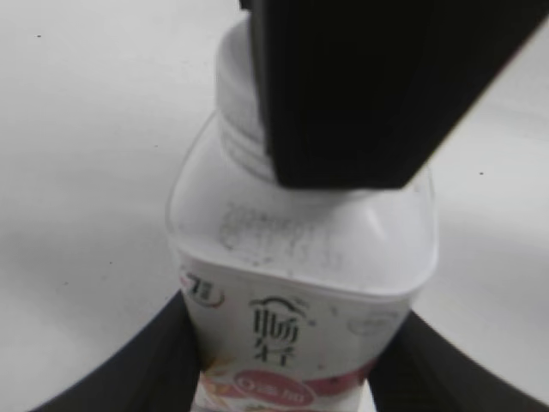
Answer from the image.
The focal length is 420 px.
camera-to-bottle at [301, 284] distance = 3 inches
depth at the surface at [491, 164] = 9 inches
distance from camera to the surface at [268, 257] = 3 inches
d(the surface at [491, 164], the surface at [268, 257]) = 7 inches
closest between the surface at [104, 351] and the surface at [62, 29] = The surface at [104, 351]
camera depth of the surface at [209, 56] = 11 inches
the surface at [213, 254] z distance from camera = 3 inches
